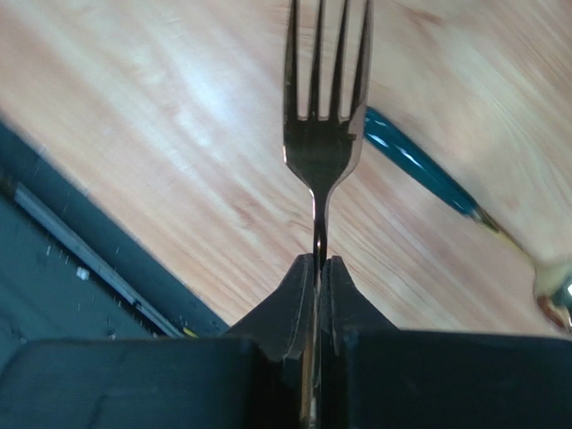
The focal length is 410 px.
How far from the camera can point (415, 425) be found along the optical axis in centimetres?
2.9

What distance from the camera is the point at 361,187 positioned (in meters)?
0.227

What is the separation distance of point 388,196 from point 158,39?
0.154 m

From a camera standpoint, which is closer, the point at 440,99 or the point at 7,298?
the point at 440,99

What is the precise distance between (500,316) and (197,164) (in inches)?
7.82

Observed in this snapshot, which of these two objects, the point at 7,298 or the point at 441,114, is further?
the point at 7,298

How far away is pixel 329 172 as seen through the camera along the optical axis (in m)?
0.121

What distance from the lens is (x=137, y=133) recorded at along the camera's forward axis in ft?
0.785

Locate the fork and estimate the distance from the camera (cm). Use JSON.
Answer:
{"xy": [324, 147], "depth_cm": 12.0}

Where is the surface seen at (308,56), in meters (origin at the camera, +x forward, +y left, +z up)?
(0.218, -0.013, 0.085)

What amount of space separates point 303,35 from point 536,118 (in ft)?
0.436

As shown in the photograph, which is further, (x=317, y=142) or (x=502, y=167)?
(x=502, y=167)

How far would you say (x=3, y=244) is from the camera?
0.262 metres

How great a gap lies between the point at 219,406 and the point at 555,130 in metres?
0.238

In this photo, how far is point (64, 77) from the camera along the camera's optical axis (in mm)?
239

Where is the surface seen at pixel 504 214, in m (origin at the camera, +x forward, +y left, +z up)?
(0.218, -0.123, 0.000)

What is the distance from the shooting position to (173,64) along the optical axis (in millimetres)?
229

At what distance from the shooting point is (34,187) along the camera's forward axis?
27.2 cm
